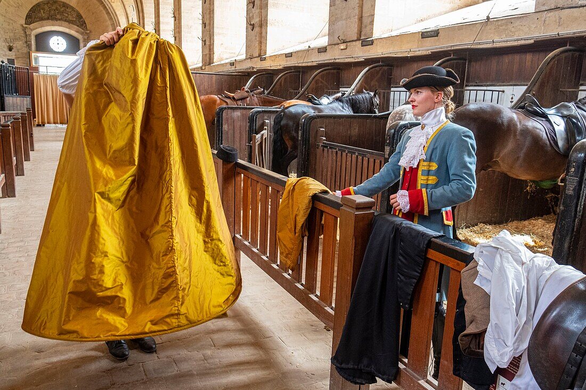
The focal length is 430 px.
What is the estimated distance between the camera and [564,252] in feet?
8.70

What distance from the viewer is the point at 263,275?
3.65 m

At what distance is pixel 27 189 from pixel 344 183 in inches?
194

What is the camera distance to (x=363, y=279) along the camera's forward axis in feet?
5.33

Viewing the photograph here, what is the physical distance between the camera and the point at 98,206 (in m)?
1.70

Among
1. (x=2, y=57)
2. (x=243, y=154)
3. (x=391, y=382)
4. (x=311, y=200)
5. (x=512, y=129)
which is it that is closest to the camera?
(x=391, y=382)

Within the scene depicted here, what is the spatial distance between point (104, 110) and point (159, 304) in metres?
0.84

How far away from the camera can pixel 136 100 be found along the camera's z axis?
1756mm

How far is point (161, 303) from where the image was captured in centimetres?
178

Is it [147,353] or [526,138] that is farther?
[526,138]

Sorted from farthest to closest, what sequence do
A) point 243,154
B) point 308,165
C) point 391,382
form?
point 243,154 > point 308,165 > point 391,382

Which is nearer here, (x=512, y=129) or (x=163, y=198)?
(x=163, y=198)

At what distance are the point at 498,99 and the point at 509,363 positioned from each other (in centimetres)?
563

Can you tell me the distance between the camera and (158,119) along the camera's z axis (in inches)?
72.5

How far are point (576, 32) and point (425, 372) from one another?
15.9ft

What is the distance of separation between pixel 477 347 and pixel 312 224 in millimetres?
1064

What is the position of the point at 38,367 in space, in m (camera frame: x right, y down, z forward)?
(-1.32, 0.90, 2.24)

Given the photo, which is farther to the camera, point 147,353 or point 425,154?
point 147,353

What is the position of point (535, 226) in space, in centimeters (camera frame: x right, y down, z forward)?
(274, 36, 486)

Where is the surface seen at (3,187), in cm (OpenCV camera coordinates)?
(-411, -11, 610)

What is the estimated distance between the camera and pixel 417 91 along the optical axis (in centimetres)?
191

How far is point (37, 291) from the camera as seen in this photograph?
1772 mm

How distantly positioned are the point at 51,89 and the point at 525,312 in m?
21.7
